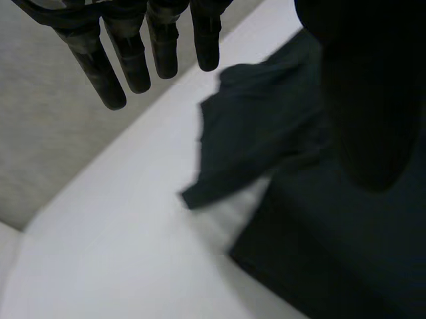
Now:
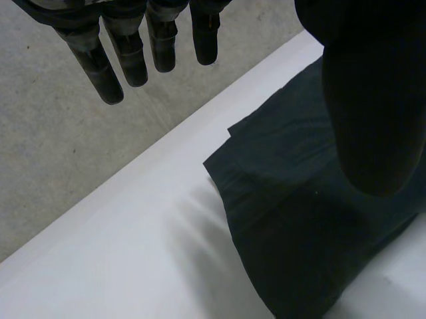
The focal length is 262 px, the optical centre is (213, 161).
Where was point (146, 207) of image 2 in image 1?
[170, 152]
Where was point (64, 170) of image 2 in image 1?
[86, 125]
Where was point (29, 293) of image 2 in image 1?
[88, 221]
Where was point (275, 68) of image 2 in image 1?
[273, 16]
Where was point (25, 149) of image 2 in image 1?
[49, 108]
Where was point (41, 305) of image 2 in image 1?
[103, 227]
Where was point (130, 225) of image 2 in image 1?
[160, 167]
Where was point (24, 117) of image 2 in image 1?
[44, 79]
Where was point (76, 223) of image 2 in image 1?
[107, 169]
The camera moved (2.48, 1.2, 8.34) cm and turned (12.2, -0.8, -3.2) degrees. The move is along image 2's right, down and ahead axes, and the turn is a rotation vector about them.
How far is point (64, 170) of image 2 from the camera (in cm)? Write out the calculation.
Match in image 1: (86, 125)
Lens distortion: small
Without the rotation = (86, 125) rotated by (-12.2, 0.8, 3.2) degrees = (92, 174)
Parallax in x = 92 - 64 = 28 px
Pixels from centre = 92 - 213 = -121 px
Depth = (focal length * move right - pixels from centre * move ahead) / parallax = (262 * 2.48 - (-121) * 8.34) / 28 = (649.76 - (-1009.14)) / 28 = 1658.9 / 28 = 59.2 cm
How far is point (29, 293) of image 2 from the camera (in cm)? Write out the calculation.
Match in image 1: (88, 221)
Lens distortion: small
Without the rotation = (88, 221) rotated by (-12.2, 0.8, 3.2) degrees = (79, 275)
Parallax in x = 79 - 29 = 50 px
Pixels from centre = 79 - 213 = -134 px
Depth = (focal length * move right - pixels from centre * move ahead) / parallax = (262 * 2.48 - (-134) * 8.34) / 50 = (649.76 - (-1117.56)) / 50 = 1767.32 / 50 = 35.3 cm
